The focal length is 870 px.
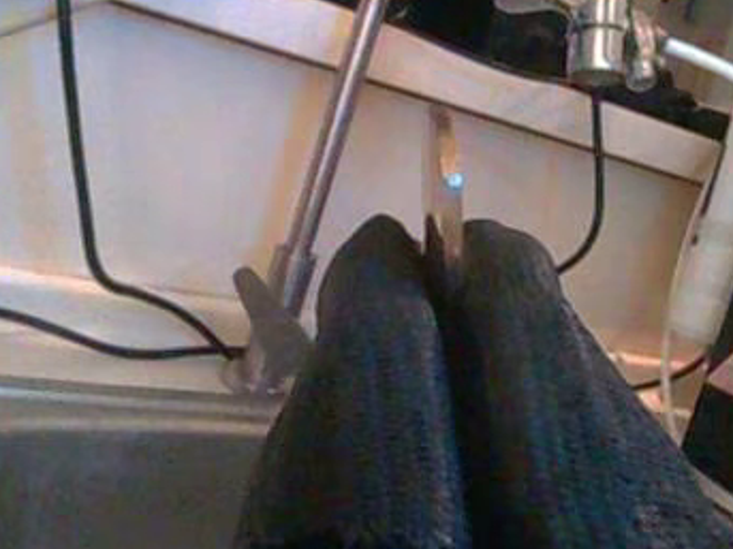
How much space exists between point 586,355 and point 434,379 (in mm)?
13

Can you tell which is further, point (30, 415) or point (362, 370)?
point (30, 415)

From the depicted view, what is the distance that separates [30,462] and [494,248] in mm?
391

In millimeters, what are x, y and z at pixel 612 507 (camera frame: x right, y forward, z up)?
(17, 61, -16)

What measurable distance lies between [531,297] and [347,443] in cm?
2.5

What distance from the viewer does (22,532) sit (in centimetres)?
43.0

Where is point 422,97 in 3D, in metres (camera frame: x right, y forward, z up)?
(0.038, 0.584, 0.120)

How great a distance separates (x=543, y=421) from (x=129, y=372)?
18.33 inches

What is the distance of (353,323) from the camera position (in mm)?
75

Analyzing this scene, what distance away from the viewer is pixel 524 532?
2.42 inches

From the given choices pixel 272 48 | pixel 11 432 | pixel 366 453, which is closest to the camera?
pixel 366 453

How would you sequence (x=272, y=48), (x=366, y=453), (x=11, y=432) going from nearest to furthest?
1. (x=366, y=453)
2. (x=11, y=432)
3. (x=272, y=48)

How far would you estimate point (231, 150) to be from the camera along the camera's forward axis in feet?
1.780

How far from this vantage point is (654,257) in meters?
0.748

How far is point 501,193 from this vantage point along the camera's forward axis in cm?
65.9

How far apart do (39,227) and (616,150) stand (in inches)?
16.82

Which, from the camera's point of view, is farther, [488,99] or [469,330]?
[488,99]

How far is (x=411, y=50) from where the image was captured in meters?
0.549

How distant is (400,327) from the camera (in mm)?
74

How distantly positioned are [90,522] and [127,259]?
0.517 feet

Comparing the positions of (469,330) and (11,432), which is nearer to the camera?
(469,330)

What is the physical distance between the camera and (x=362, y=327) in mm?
74

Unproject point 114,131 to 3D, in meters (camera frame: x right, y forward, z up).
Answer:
(-0.147, 0.500, 0.083)
